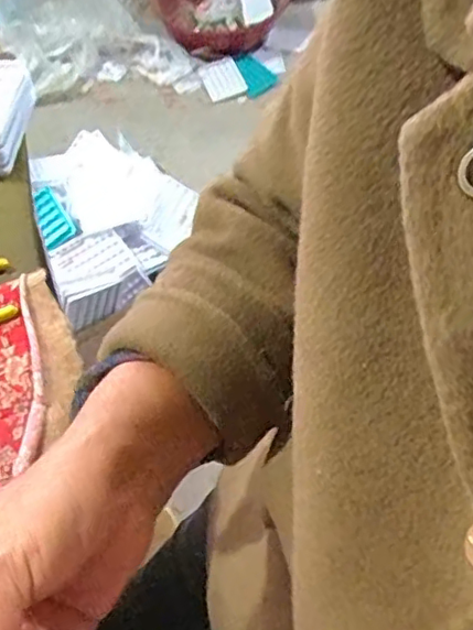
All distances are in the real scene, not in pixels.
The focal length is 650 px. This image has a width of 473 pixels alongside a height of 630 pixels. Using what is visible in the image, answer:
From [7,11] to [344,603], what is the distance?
1.818 metres

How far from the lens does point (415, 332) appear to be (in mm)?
214

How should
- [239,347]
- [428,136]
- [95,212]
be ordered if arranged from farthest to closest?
[95,212] → [239,347] → [428,136]

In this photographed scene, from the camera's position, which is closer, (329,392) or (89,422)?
(329,392)

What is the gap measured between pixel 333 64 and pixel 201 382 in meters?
0.142

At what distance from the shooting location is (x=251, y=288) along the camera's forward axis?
1.060 feet

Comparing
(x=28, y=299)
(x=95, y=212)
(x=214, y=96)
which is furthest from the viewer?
(x=214, y=96)

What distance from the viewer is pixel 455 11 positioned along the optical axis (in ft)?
0.643

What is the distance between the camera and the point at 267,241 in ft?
1.126

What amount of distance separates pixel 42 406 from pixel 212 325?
0.434 feet

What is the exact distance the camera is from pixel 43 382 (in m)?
0.383

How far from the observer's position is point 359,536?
0.202 metres

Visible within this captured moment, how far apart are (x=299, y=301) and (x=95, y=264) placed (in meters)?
0.743

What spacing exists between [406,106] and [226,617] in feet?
1.008

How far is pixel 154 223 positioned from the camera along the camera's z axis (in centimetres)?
99.4

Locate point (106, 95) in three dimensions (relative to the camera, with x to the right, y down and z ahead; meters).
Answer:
(-0.327, -0.539, 1.659)

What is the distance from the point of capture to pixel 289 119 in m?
0.327

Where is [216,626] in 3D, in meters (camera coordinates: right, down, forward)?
(-0.012, 0.198, 0.396)

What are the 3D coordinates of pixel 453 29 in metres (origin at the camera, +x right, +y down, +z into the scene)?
(0.058, -0.077, 0.196)

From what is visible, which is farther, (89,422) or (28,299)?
(28,299)

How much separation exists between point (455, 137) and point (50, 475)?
0.603ft

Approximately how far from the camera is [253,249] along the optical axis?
0.343m
